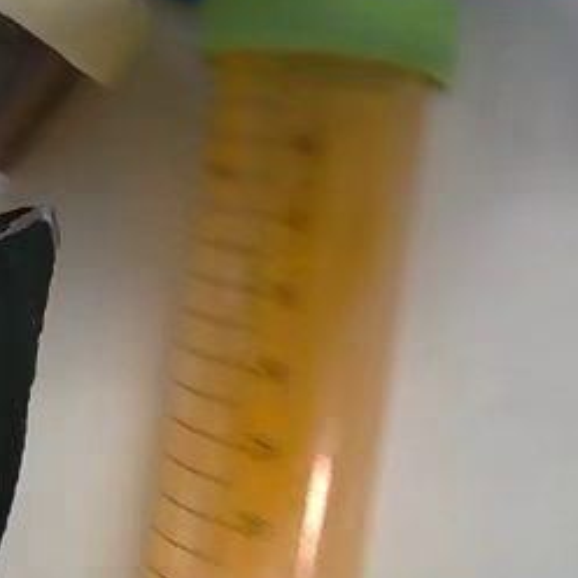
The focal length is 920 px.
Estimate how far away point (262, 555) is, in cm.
11.8
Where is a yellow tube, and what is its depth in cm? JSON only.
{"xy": [250, 576], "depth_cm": 11.8}
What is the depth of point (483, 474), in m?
0.129
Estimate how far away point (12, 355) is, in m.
0.088
